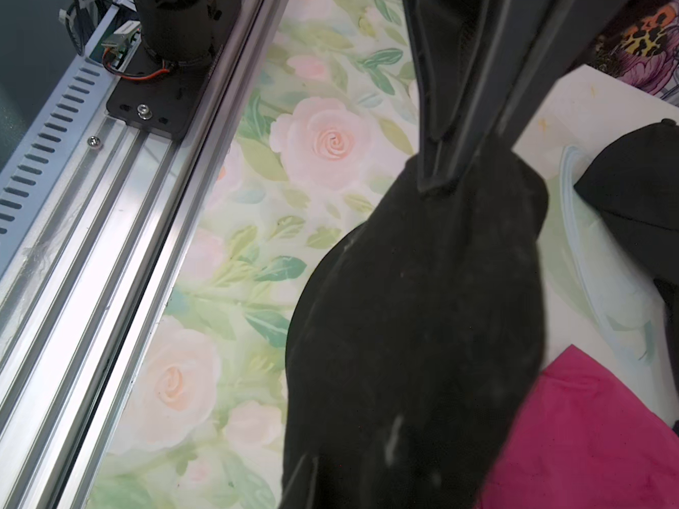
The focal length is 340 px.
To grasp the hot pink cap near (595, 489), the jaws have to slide right.
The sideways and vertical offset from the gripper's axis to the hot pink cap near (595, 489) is 17.7 centimetres to the right and 15.5 centimetres down.
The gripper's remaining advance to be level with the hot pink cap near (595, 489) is 9.5 centimetres.
